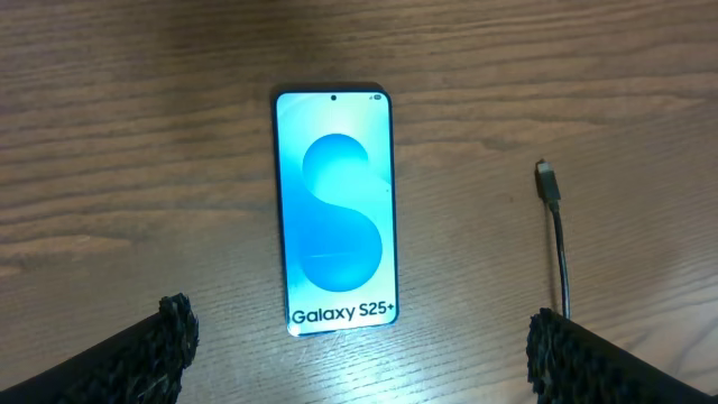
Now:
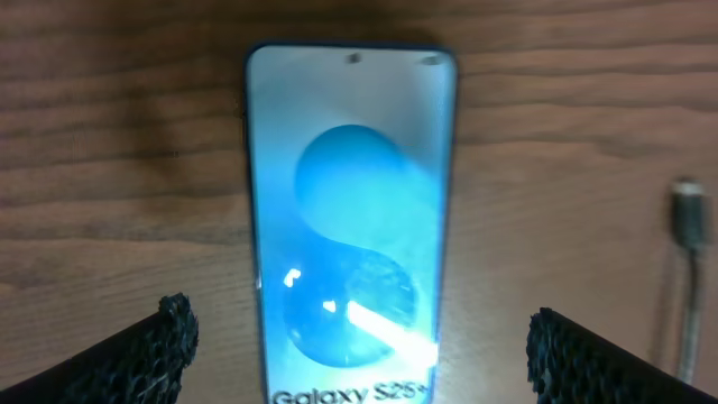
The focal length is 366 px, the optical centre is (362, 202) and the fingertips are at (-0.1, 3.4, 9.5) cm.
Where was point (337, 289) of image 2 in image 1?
[333, 238]
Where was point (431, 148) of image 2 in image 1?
[382, 147]
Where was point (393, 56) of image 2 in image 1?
[354, 96]
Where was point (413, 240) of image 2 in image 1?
[376, 203]
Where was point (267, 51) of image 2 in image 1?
[286, 95]
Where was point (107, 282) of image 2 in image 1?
[188, 237]
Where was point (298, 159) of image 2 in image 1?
[306, 155]
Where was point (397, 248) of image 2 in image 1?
[367, 208]
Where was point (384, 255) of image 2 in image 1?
[360, 213]
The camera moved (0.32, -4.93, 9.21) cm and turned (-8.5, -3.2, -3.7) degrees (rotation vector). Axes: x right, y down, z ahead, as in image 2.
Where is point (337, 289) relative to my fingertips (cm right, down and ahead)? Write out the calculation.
Same point in image 1: (333, 238)
Lens distortion: small
Without the rotation = (333, 238) rotated by (8.5, 3.2, 3.7) degrees = (353, 182)
Disparity in y = 182 - 289 = -107 px
Pixels from centre = 182 - 202 = -20 px
Depth = (focal length · move down - pixels from centre · move ahead) / disparity = (366 · (-4.93) - (-20) · 9.21) / (-107) = (-1804.38 - (-184.2)) / (-107) = -1620.18 / (-107) = 15.1 cm
Right of the camera = (x - centre x) · depth / focal length = (337 - 362) · 15.1 / 366 = -1.0 cm
Down from the camera = (y - centre y) · depth / focal length = (289 - 202) · 15.1 / 366 = 3.6 cm
From the fingertips = (right, down, depth) - fingertips = (-1.0, 3.6, 15.1) - (-0.1, 3.4, 9.5) = (-0.9, 0.2, 5.6) cm
Would the fingertips close on that exact spot? no
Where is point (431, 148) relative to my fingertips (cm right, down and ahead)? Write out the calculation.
Same point in image 1: (382, 147)
Lens distortion: small
Without the rotation = (382, 147) rotated by (8.5, 3.2, 3.7) degrees = (409, 92)
Disparity in y = 92 - 148 = -56 px
Pixels from centre = 92 - 202 = -110 px
Depth = (focal length · move down - pixels from centre · move ahead) / disparity = (366 · (-4.93) - (-110) · 9.21) / (-56) = (-1804.38 - (-1013.1)) / (-56) = -791.28 / (-56) = 14.1 cm
Right of the camera = (x - centre x) · depth / focal length = (431 - 362) · 14.1 / 366 = 2.7 cm
Down from the camera = (y - centre y) · depth / focal length = (148 - 202) · 14.1 / 366 = -2.1 cm
From the fingertips = (right, down, depth) - fingertips = (2.7, -2.1, 14.1) - (-0.1, 3.4, 9.5) = (2.8, -5.5, 4.6) cm
Would the fingertips close on that exact spot? no
